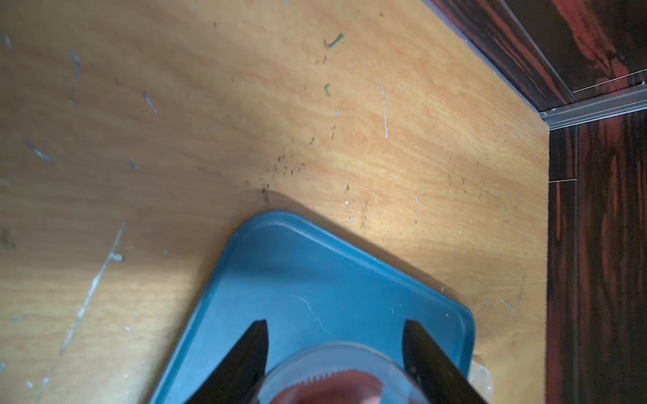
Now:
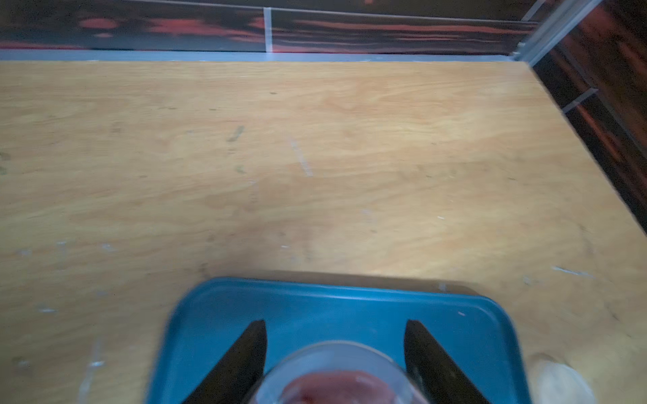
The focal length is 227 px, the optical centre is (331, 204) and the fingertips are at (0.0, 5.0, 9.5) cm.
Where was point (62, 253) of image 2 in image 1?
[79, 77]
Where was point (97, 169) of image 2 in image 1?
out of view
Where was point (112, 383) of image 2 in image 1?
[134, 287]
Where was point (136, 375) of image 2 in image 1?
[166, 285]
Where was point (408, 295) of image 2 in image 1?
[422, 288]
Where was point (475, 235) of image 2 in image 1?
[473, 257]
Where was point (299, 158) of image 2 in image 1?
[383, 112]
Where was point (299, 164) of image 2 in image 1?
[382, 120]
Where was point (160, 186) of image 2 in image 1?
[234, 54]
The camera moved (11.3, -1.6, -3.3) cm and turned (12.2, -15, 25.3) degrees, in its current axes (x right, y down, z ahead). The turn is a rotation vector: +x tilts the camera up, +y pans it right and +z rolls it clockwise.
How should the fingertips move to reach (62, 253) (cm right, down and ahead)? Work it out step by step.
Same point in image 1: (79, 77)
Lens distortion: small
With the camera's turn undone = (79, 77) rotated by (-12.2, 15, -25.3) degrees = (177, 229)
Disparity in x = 177 − 62 = 115 px
Pixels from centre = 177 − 331 = -154 px
Depth = (focal length × move right − pixels from centre × move ahead) / disparity = (227 × 11.3 − (-154) × (-3.3)) / 115 = (2565.1 − 508.2) / 115 = 2056.9 / 115 = 17.9 cm
Right of the camera ≈ -21.2 cm
Down from the camera ≈ 3.6 cm
From the fingertips = (right, down, depth) − fingertips = (-21.2, 3.6, 17.9) − (0.0, 5.0, 9.5) = (-21.2, -1.4, 8.4) cm
Between the fingers? no
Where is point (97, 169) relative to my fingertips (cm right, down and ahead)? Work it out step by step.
Same point in image 1: out of view, so can't triangulate
Depth ≈ 20.8 cm
Right of the camera = (x − centre x) × depth / focal length = (97 − 331) × 20.8 / 227 = -21.4 cm
Down from the camera = (y − centre y) × depth / focal length = (169 − 204) × 20.8 / 227 = -3.2 cm
From the fingertips = (right, down, depth) − fingertips = (-21.4, -3.2, 20.8) − (0.0, 5.0, 9.5) = (-21.4, -8.2, 11.3) cm
Between the fingers? no
